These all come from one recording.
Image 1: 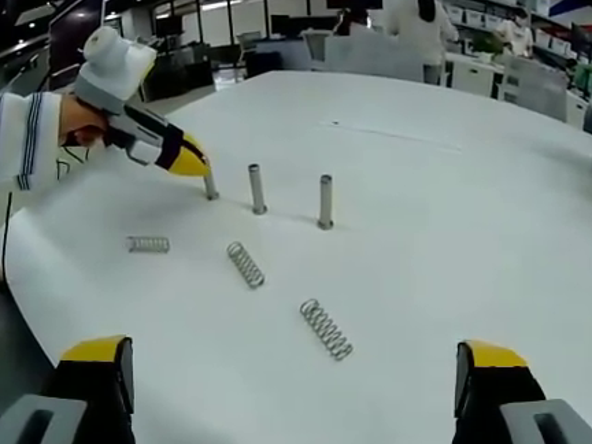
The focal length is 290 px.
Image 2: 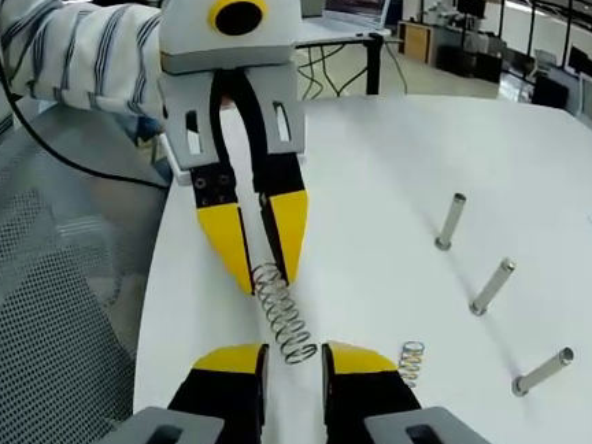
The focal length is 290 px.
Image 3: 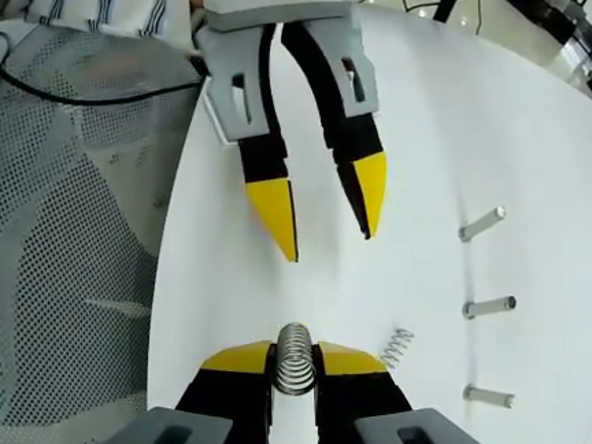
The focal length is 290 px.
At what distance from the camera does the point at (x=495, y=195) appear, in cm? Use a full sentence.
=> The distance from the camera to the point at (x=495, y=195) is 27.0 centimetres.
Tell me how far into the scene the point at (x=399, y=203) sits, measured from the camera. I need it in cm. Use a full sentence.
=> The camera sees the point at (x=399, y=203) at a depth of 25.6 centimetres.
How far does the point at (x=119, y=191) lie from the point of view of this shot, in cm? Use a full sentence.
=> In camera coordinates, the point at (x=119, y=191) has a depth of 22.3 centimetres.
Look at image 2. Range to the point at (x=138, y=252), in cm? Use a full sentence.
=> The point at (x=138, y=252) lies at roughly 27.5 centimetres from the camera.
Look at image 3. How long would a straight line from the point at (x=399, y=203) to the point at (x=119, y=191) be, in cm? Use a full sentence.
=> The estimated distance from the point at (x=119, y=191) to the point at (x=399, y=203) is 25.4 centimetres.
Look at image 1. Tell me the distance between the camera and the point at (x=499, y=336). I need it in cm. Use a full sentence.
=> The estimated depth of the point at (x=499, y=336) from the camera is 18.5 centimetres.
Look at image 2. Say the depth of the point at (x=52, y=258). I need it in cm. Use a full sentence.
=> From where the picture was taken, the point at (x=52, y=258) is about 17.9 centimetres away.
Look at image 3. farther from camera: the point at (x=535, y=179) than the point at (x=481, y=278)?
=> Yep
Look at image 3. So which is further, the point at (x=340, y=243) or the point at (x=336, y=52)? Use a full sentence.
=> Between the point at (x=340, y=243) and the point at (x=336, y=52), the more distant from the lens is the point at (x=340, y=243).
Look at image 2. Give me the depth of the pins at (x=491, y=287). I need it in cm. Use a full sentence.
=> The camera depth at the pins at (x=491, y=287) is 17.5 centimetres.
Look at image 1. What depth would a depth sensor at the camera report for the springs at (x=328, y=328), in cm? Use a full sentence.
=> The camera depth at the springs at (x=328, y=328) is 21.3 centimetres.
